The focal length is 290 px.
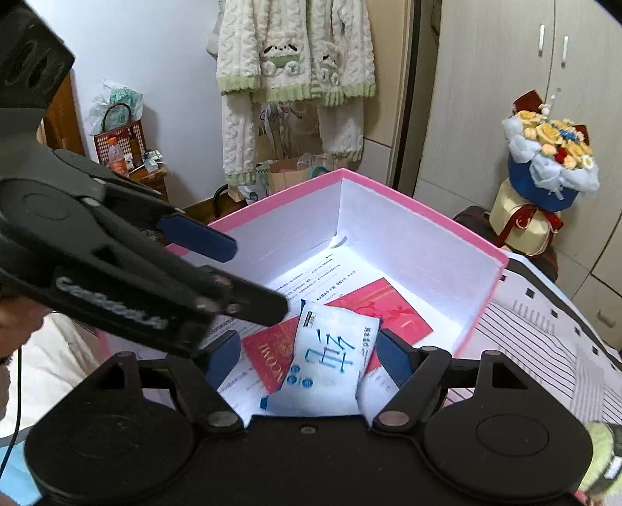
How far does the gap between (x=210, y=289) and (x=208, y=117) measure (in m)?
1.453

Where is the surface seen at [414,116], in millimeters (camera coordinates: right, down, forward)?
(402, -579, 932)

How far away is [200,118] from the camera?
1223mm

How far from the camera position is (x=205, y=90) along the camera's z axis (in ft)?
3.750

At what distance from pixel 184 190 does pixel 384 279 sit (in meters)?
1.371

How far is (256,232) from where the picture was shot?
0.273 m

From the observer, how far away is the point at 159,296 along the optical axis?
0.071 meters

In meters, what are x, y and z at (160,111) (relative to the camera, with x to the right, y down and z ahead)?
(-0.683, -0.730, 1.071)

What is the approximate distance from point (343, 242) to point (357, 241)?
2.3 cm

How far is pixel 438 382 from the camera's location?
73mm

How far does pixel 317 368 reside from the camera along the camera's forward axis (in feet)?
0.726

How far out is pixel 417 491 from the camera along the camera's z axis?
35 millimetres

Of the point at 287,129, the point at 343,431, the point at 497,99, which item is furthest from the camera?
the point at 287,129

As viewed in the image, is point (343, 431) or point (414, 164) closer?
point (343, 431)

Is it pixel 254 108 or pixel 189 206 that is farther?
pixel 189 206

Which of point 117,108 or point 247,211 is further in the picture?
point 117,108

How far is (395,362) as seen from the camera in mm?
114

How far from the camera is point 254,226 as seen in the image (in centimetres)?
26.7

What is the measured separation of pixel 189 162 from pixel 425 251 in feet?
4.535

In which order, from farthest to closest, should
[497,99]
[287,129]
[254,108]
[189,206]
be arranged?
[189,206], [287,129], [254,108], [497,99]

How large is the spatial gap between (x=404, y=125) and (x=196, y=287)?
1.138 metres

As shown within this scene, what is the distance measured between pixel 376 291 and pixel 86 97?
1.353 m

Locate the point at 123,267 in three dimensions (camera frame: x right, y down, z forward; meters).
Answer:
(-0.053, -0.001, 0.071)
